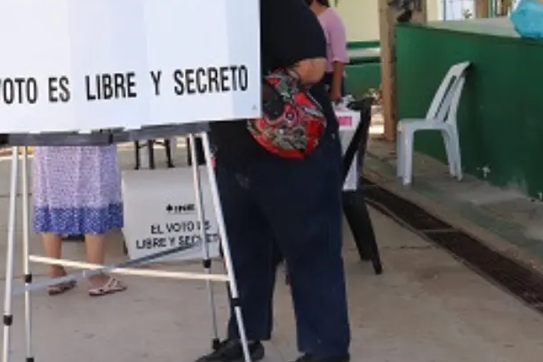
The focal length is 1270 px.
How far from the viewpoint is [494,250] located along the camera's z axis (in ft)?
25.8

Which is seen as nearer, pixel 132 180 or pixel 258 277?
pixel 258 277

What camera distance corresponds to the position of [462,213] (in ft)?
30.1

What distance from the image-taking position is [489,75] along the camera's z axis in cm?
1015

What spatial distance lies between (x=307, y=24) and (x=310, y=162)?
57 cm

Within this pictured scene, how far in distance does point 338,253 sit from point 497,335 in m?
1.02

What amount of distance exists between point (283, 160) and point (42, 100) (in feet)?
3.46

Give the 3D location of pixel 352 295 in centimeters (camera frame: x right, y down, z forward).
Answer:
(43, 61, 685)

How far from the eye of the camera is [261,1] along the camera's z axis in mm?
5220

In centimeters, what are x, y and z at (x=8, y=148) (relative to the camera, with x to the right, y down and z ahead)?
(-290, -35, 1406)

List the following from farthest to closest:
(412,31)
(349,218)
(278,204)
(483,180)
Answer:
(412,31)
(483,180)
(349,218)
(278,204)

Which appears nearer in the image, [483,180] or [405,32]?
[483,180]

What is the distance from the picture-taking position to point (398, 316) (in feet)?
21.0

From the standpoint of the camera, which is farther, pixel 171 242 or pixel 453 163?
pixel 453 163

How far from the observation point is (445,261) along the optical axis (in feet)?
24.9

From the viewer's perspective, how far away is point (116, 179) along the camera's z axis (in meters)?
7.13

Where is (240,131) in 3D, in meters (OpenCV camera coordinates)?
(-0.13, -0.20, 5.21)

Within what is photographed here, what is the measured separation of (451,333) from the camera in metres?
6.02

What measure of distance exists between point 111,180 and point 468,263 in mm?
2154

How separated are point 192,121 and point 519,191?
17.3ft

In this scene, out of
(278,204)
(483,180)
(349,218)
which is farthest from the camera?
(483,180)

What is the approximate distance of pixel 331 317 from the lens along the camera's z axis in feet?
17.7

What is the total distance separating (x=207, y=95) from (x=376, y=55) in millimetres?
14197
